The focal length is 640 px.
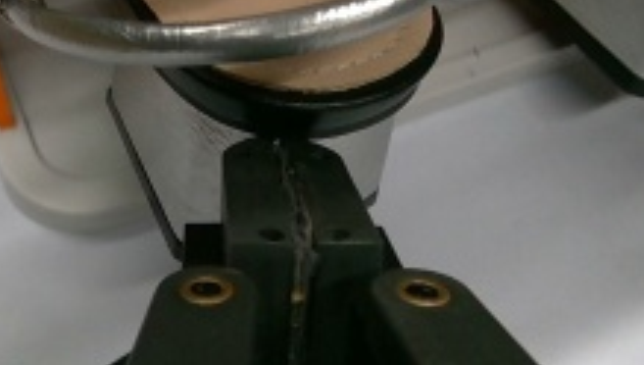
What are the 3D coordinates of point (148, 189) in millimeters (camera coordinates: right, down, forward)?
(-37, 2, 133)

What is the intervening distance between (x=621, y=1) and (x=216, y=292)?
0.159 meters

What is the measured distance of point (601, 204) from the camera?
0.204 meters

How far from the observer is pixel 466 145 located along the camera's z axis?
0.656 feet

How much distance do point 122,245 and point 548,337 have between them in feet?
0.372

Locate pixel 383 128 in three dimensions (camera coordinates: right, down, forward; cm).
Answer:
(0.9, -0.9, 10.4)

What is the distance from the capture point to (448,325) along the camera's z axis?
6.8cm

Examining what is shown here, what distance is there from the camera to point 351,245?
0.252 ft

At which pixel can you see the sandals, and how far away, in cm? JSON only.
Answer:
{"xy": [292, 13], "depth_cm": 8.0}

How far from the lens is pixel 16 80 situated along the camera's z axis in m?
0.158

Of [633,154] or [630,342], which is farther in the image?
[633,154]

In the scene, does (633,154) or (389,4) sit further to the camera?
(633,154)

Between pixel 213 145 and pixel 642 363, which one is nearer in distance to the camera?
pixel 213 145

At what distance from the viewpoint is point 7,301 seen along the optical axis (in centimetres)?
14.2

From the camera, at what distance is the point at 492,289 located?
0.180 m

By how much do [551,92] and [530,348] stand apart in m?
0.086

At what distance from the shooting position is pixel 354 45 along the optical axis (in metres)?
0.094

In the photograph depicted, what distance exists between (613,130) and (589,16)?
42 mm
